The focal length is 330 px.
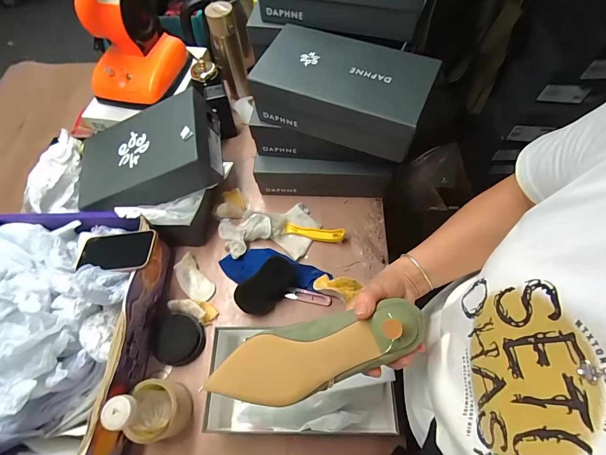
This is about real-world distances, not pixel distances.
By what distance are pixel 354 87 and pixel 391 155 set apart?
13.5 cm

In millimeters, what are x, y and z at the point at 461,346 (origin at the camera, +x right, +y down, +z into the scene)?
(160, 121, 330)

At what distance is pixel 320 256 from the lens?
70.6 centimetres

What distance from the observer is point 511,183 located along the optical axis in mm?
402

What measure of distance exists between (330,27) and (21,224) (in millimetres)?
673

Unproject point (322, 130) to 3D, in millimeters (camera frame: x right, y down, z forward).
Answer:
(36, -175, 589)

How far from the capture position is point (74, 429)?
1.673ft

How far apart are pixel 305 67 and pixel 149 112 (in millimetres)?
334

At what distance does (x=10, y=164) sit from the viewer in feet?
3.050

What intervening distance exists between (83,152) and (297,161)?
1.580 feet

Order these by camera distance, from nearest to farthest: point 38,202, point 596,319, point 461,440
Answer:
point 596,319 → point 461,440 → point 38,202

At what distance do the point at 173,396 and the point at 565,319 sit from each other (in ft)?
1.764

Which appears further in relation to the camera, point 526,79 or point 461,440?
point 526,79

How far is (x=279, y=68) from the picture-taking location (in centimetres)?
55.6

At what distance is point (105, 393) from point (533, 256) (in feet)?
1.836

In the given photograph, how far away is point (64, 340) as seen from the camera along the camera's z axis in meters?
0.514

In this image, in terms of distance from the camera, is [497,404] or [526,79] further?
[526,79]

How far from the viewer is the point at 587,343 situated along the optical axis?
0.674 feet

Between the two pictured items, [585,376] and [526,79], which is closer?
[585,376]

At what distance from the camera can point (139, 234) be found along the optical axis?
58.2 cm

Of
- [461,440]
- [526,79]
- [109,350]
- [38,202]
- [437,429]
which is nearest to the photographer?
[461,440]

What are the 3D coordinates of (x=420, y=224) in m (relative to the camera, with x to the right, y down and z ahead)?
(0.381, -0.010, 1.056)

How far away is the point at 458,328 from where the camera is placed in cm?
34.0
